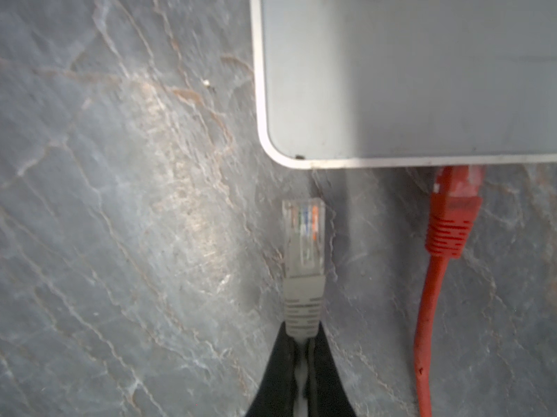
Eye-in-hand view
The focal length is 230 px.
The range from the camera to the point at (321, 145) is 6.4cm.
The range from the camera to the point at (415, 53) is 5.6cm.
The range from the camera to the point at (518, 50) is 5.5cm.
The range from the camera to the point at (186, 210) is 9.3cm.
